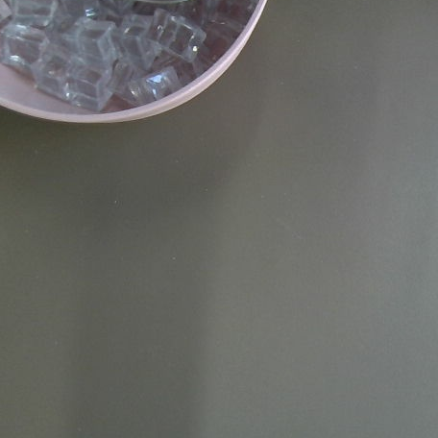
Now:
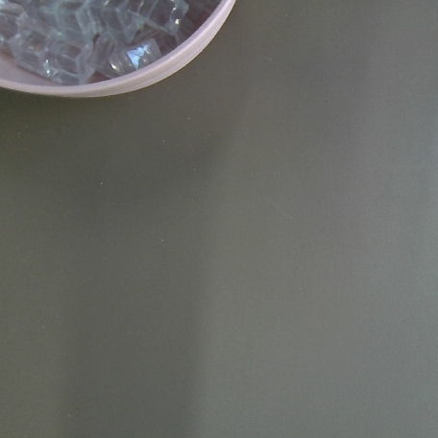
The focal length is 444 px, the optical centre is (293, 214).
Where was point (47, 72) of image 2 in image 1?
[66, 95]
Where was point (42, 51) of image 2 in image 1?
[63, 76]
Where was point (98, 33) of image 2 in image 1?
[117, 58]
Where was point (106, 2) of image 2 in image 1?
[126, 30]
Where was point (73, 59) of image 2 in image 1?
[93, 84]
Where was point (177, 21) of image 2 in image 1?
[194, 48]
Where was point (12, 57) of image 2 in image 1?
[32, 80]
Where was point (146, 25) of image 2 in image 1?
[164, 51]
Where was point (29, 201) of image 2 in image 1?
[44, 218]
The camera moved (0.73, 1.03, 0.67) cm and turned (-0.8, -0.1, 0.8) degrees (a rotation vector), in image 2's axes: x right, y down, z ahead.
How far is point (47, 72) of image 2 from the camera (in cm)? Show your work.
Same point in image 1: (66, 95)
Lens distortion: small
Without the rotation = (66, 95) rotated by (0.8, 0.1, -0.8) degrees = (64, 92)
Parallax in y = 92 − 72 = 20 px
Pixels from centre = 92 − 214 = -122 px
Depth = (focal length × move down − pixels from centre × move ahead) ÷ parallax = (444 × 1.03 − (-122) × 0.67) ÷ 20 = (457.32 − (-81.74)) ÷ 20 = 539.06 ÷ 20 = 27.0 cm
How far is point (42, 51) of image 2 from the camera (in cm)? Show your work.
Same point in image 1: (63, 76)
Lens distortion: small
Without the rotation = (63, 76) rotated by (0.8, 0.1, -0.8) degrees = (61, 73)
Parallax in y = 73 − 51 = 22 px
Pixels from centre = 73 − 214 = -141 px
Depth = (focal length × move down − pixels from centre × move ahead) ÷ parallax = (444 × 1.03 − (-141) × 0.67) ÷ 22 = (457.32 − (-94.47)) ÷ 22 = 551.79 ÷ 22 = 25.1 cm
